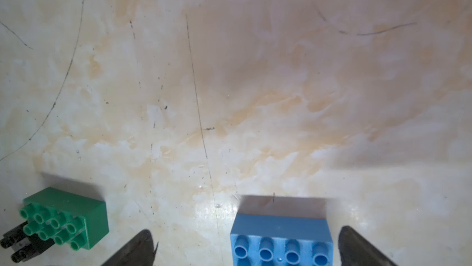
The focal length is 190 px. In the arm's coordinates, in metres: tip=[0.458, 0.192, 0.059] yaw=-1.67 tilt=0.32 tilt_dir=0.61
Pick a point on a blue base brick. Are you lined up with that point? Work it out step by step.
Blue base brick: pixel (282, 248)
Spot straight below the gripper: (259, 193)
Offset right in the picture ≈ 0.018 m
Offset up in the picture ≈ -0.021 m
Picture right, in the arm's axes = (cos(yaw), sin(yaw)) = (cos(-1.67), sin(-1.67)) = (-0.099, -0.995)
Picture up, in the arm's axes = (-sin(yaw), cos(yaw)) = (0.995, -0.099)
Move = offset right · picture right + offset up · picture up = 0.018 · (-0.099, -0.995) + (-0.021) · (0.995, -0.099) = (-0.023, -0.016) m
Goal = tip + move = (0.458, 0.192) + (-0.023, -0.016) = (0.435, 0.176) m
Length of the move = √((-0.023)² + (-0.016)²) = 0.028 m
Lined up (within 0.02 m)? 0.028 ≥ 0.02, so no
